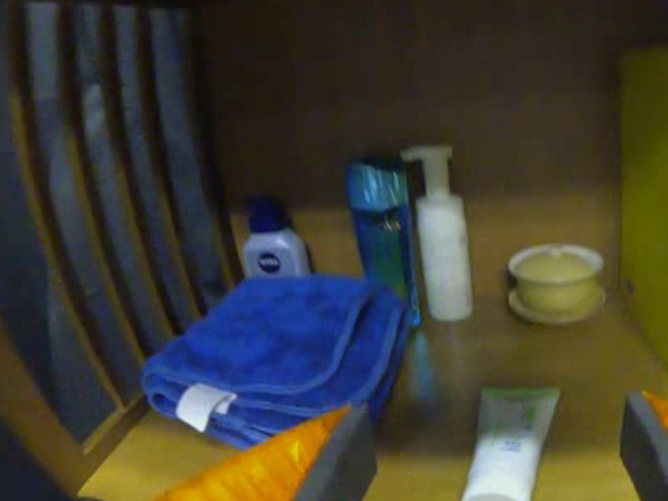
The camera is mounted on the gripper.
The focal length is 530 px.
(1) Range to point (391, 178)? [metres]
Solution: Roughly 0.464 m.
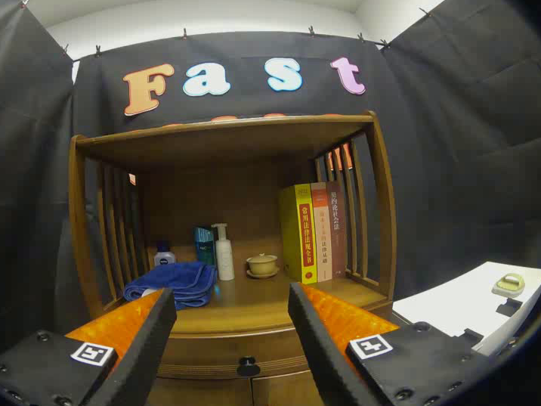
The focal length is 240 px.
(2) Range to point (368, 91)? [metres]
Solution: Roughly 1.257 m.
